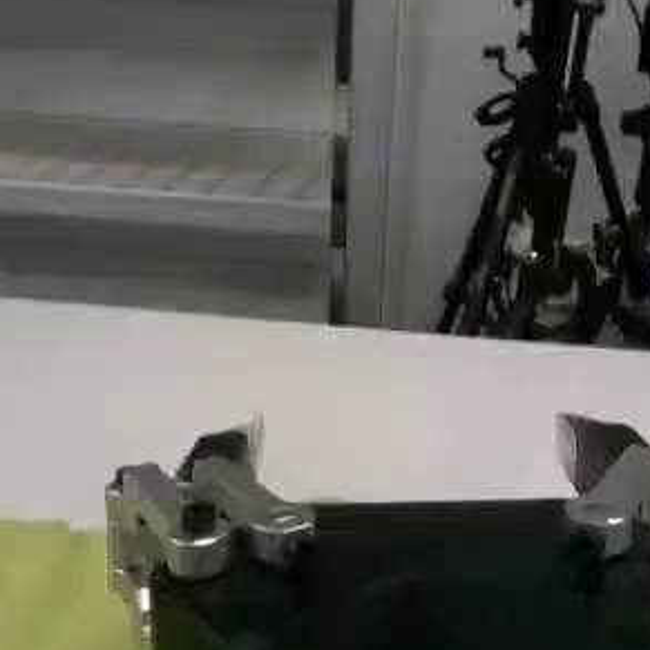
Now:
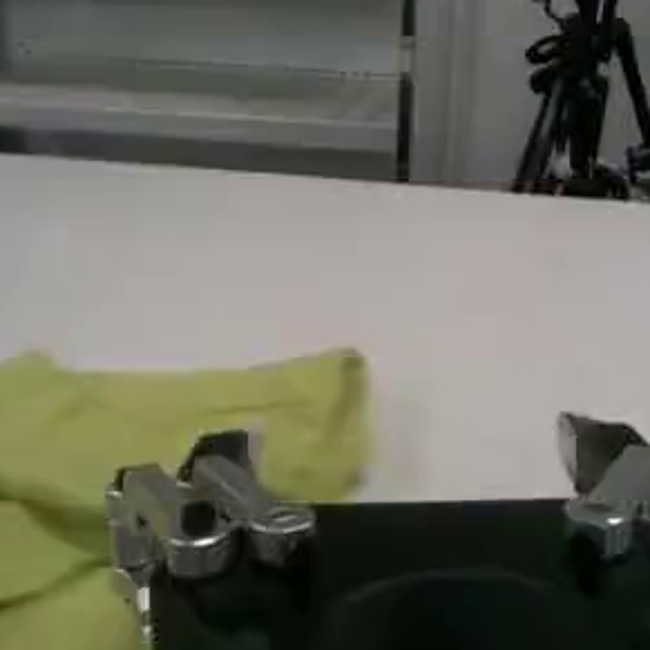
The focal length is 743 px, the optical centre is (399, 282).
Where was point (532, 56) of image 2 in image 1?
[483, 118]
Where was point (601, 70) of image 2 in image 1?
[566, 141]
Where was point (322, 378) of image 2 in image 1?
out of view
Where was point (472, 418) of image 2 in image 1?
out of view
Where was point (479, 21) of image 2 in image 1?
[422, 73]
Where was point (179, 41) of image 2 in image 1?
[81, 92]
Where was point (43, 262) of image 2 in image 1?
out of view
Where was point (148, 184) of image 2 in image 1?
out of view
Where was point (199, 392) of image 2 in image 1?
out of view
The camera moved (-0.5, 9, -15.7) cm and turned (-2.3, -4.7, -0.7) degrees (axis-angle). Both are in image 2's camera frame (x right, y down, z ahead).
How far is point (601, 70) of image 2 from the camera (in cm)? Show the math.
In image 1: (566, 141)
Lens distortion: small
With the camera's turn undone = (566, 141) rotated by (2.3, 4.7, 0.7) degrees = (635, 109)
Disparity in y = 109 - 70 = 39 px
Pixels from centre = 109 - 282 = -173 px
Depth = (focal length × move down - pixels from centre × move ahead) / disparity = (743 × 9 - (-173) × (-15.7)) / 39 = (6687 - 2716.1) / 39 = 3970.9 / 39 = 101.8 cm
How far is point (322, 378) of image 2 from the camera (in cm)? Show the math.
In image 1: out of view, so can't triangulate
Estimated depth ≈ 34.9 cm
